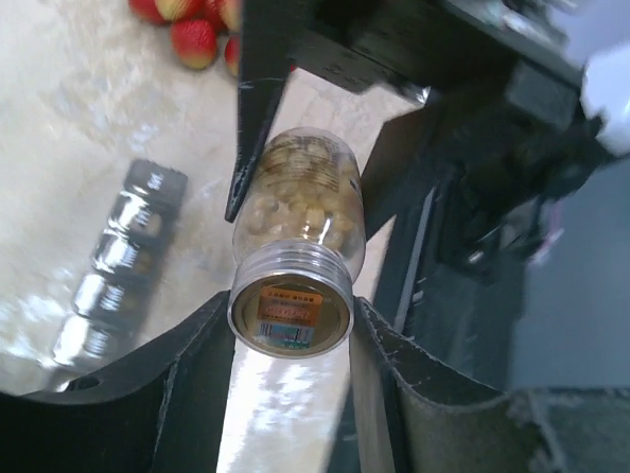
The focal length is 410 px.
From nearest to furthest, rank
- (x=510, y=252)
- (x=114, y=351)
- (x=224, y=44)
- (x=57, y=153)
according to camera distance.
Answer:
(x=114, y=351) < (x=57, y=153) < (x=224, y=44) < (x=510, y=252)

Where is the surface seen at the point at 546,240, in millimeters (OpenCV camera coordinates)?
(263, 4, 466)

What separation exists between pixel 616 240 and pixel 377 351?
57.5 centimetres

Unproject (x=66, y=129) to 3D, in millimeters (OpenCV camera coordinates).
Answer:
(-181, -78, 297)

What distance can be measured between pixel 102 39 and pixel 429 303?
0.36 metres

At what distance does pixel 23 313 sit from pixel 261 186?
190 mm

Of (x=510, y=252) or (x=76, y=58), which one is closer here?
(x=76, y=58)

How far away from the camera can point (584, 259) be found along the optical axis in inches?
19.15

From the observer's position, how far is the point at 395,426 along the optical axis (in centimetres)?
7.1

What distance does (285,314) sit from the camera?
127 mm

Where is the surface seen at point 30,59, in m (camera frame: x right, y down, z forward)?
(-0.213, -0.132, 0.305)

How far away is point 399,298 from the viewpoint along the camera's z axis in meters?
0.37

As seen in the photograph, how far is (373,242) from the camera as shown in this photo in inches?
14.88

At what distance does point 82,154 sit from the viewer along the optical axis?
296mm

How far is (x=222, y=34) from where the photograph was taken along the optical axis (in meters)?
0.38

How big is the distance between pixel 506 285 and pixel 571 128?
6.59 inches

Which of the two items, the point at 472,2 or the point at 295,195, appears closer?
the point at 472,2

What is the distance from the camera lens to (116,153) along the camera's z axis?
0.31 meters

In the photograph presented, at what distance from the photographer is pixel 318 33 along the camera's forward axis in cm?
14.9

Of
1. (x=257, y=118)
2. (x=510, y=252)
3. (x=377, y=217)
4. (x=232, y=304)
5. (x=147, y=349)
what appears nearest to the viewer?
(x=147, y=349)

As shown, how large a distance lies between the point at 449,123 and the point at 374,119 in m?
0.31

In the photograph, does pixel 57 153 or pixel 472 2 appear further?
pixel 57 153

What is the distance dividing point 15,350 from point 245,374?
13.9 centimetres
